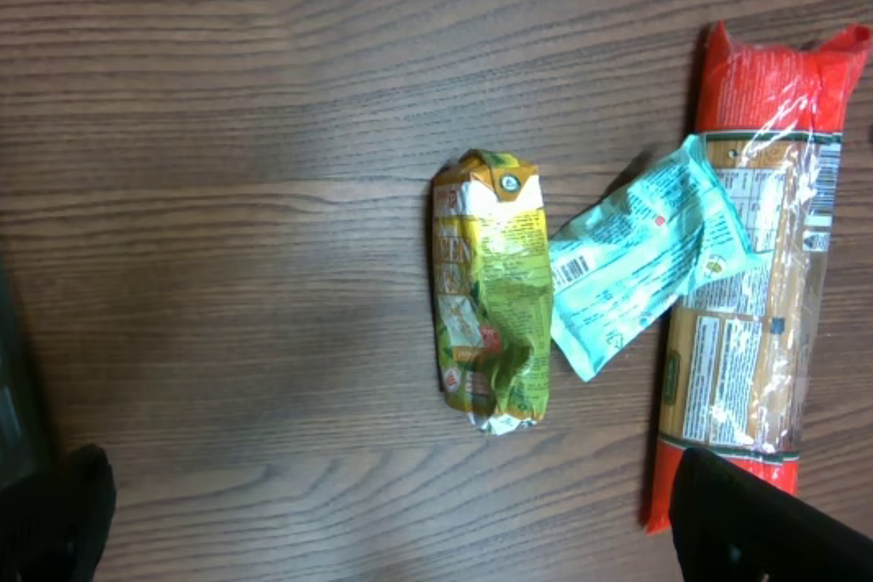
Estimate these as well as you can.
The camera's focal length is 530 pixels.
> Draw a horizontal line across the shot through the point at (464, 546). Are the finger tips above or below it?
above
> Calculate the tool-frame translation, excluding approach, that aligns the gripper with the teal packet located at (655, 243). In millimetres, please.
right 149 mm; down 34 mm
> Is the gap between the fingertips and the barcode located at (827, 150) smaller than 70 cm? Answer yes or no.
yes
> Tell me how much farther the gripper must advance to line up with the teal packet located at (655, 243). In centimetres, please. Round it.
20 cm
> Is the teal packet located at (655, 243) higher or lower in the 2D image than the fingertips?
higher
